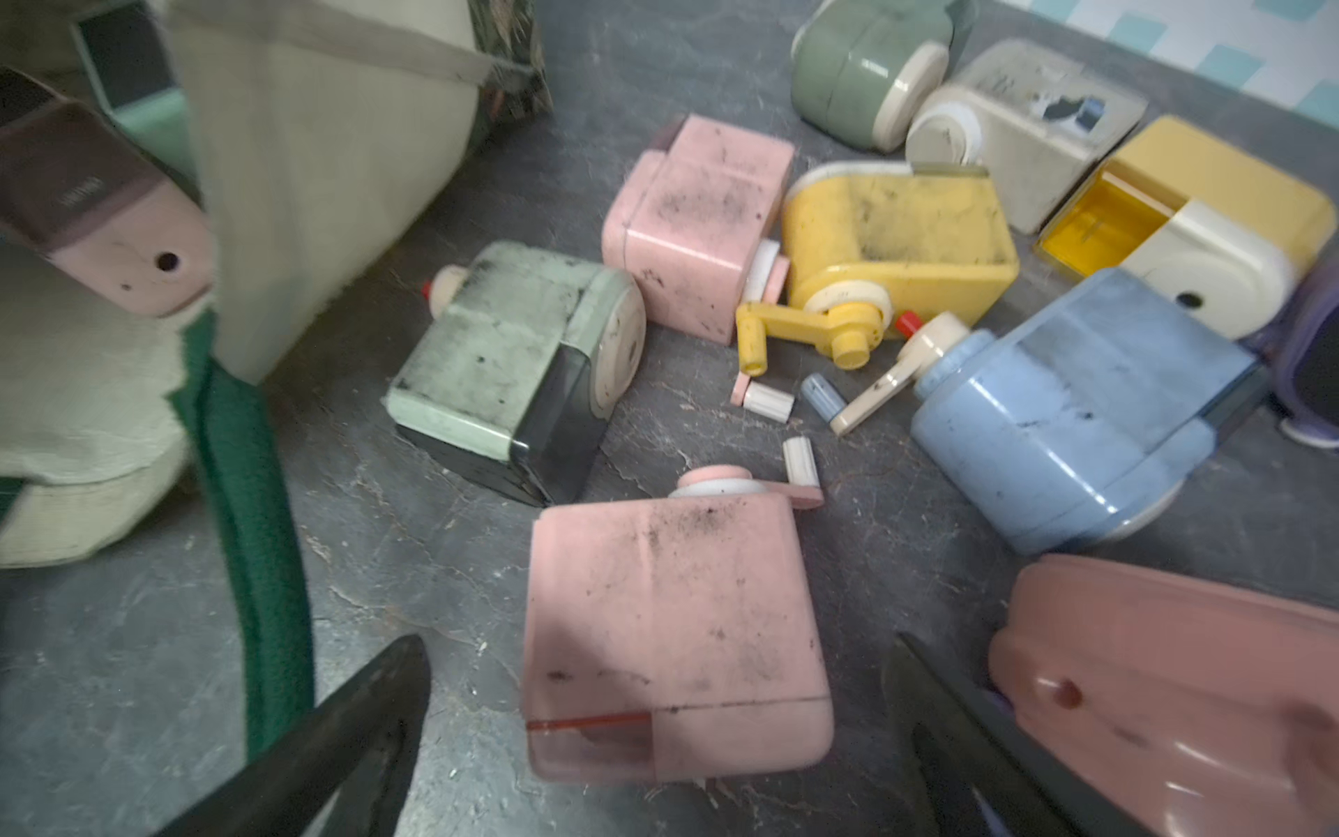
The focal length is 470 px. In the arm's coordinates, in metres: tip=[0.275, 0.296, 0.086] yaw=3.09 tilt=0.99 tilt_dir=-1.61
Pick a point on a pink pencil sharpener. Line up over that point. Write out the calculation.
Pink pencil sharpener: pixel (676, 678)
Spot straight below the gripper: (664, 681)
Gap right in the image ≈ 0.003 m
Gap up in the image ≈ 0.001 m
Image right, in the arm's axes = (cos(yaw), sin(yaw)) = (cos(3.09), sin(3.09)) = (-0.999, 0.052)
Image up, in the arm's axes = (-sin(yaw), cos(yaw)) = (-0.052, -0.999)
Move = gap right × image right + gap up × image up = 0.003 × (-0.999, 0.052) + 0.001 × (-0.052, -0.999) = (-0.003, -0.001) m
New position = tip + move = (0.275, 0.296) + (-0.003, -0.001) = (0.272, 0.295) m
Length of the move = √((-0.003)² + (-0.001)²) = 0.003 m
Lined up before the move (within 0.02 m)? 0.003 < 0.02, so yes
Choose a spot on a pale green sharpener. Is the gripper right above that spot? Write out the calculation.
Pale green sharpener: pixel (513, 379)
Spot straight below the gripper: (664, 681)
Gap right in the image ≈ -0.048 m
Gap up in the image ≈ 0.079 m
Image right, in the arm's axes = (cos(yaw), sin(yaw)) = (cos(3.09), sin(3.09)) = (-0.999, 0.052)
Image up, in the arm's axes = (-sin(yaw), cos(yaw)) = (-0.052, -0.999)
Move = gap right × image right + gap up × image up = -0.048 × (-0.999, 0.052) + 0.079 × (-0.052, -0.999) = (0.044, -0.081) m
New position = tip + move = (0.275, 0.296) + (0.044, -0.081) = (0.319, 0.215) m
Length of the move = √(0.044² + (-0.081)²) = 0.092 m
Lined up (within 0.02 m)? 0.092 ≥ 0.02, so no
